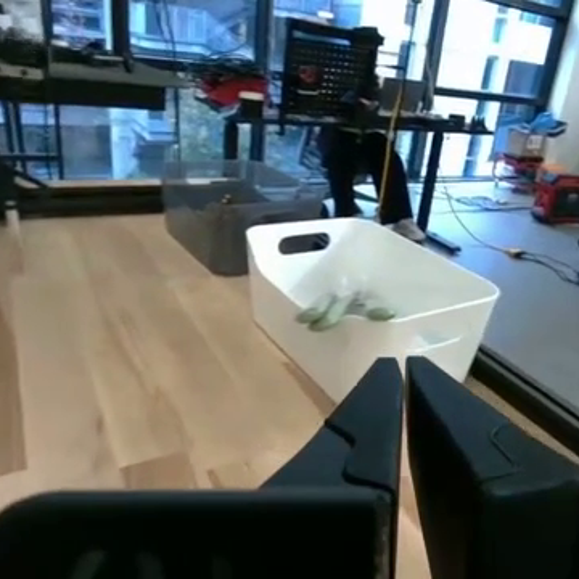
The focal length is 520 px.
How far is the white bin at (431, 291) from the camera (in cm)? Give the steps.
Actual size ≈ 20.7 cm
Opposite edges: (255, 317), (498, 293)
Size in pixels = √((498 − 255)² + (317 − 293)²) = 244 px
Distance from the camera = focal length × actual size / size in pixels = 520 × 20.7 / 244 = 44.1 cm
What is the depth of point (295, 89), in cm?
229.1
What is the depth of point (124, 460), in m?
0.306
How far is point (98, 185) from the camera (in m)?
0.731
